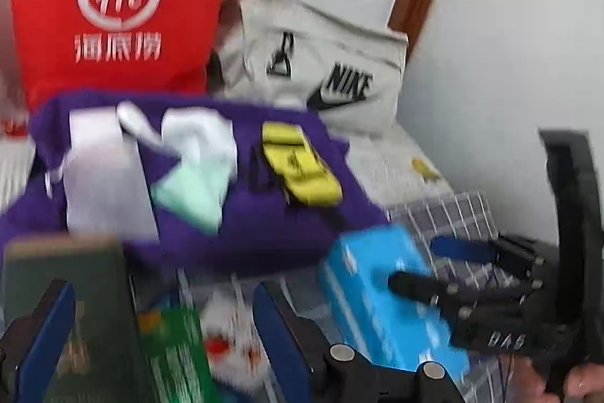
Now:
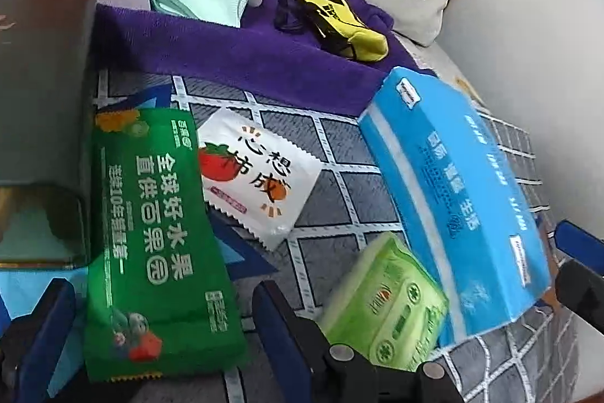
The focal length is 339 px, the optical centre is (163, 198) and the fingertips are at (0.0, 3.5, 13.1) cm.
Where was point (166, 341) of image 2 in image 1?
out of view
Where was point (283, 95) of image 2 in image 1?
[257, 264]
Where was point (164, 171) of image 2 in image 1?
[184, 358]
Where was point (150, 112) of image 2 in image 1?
[167, 312]
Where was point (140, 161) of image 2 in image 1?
[168, 351]
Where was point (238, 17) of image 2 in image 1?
[220, 206]
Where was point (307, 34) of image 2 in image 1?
[275, 191]
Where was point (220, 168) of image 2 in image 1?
[218, 348]
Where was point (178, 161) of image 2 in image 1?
[191, 347]
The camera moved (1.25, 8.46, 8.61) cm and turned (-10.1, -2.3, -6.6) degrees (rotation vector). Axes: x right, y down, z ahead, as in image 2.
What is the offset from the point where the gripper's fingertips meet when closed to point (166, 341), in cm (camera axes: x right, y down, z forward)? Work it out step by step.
In image 1: out of view, so can't triangulate
Depth by eye ~ 10.5 cm
Right of the camera ~ 0.1 cm
Down from the camera ~ 4.7 cm
Offset = (right, down, depth) - fingertips = (0.1, 4.7, 10.5) - (0.0, 3.5, 13.1) = (0.1, 1.2, -2.6) cm
Is that point where the fingertips would close? maybe
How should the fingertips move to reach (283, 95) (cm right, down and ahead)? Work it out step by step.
In image 1: (257, 264)
Lens distortion: too large to triangulate
Depth by eye ~ 19.1 cm
Right of the camera ~ 7.4 cm
Down from the camera ~ -6.3 cm
Offset = (right, down, depth) - fingertips = (7.4, -6.3, 19.1) - (0.0, 3.5, 13.1) = (7.4, -9.8, 6.0) cm
Is that point where the fingertips would close? no
